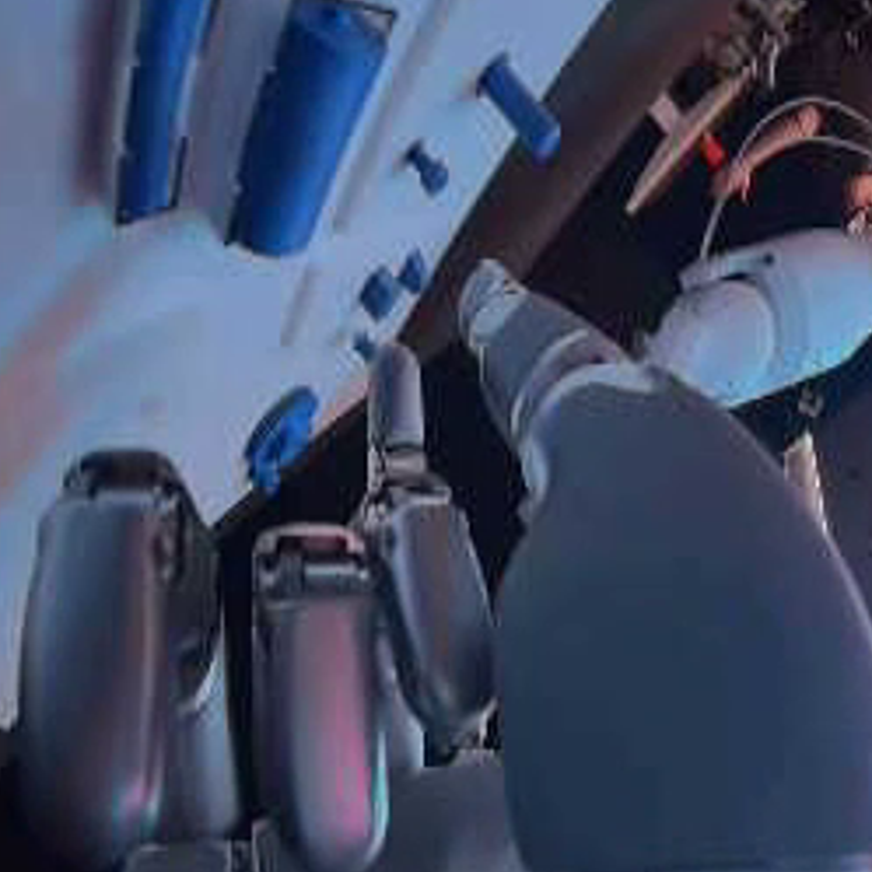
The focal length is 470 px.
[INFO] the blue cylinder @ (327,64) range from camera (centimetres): 9
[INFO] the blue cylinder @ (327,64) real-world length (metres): 0.06
